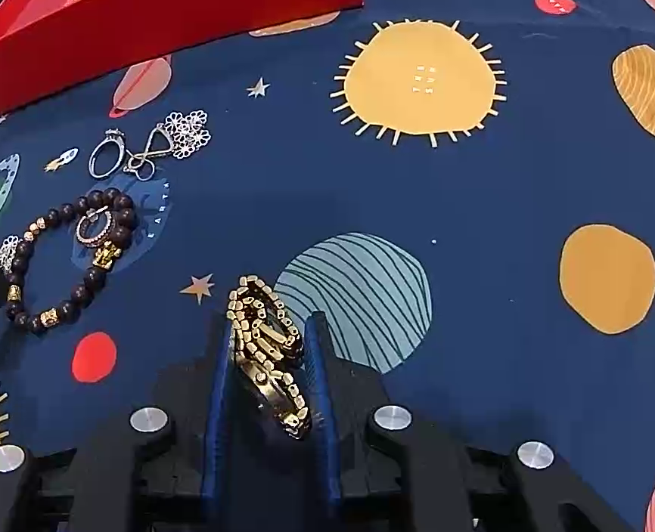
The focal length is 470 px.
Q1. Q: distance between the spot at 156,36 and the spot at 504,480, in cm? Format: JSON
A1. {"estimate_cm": 23.7}

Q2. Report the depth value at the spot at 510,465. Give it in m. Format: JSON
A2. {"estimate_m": 0.072}

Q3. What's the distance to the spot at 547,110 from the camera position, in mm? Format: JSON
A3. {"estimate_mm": 156}

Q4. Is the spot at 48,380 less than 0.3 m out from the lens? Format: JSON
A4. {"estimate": true}

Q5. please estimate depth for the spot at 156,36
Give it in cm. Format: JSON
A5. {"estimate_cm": 20.8}

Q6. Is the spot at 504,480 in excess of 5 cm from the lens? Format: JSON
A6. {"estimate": true}

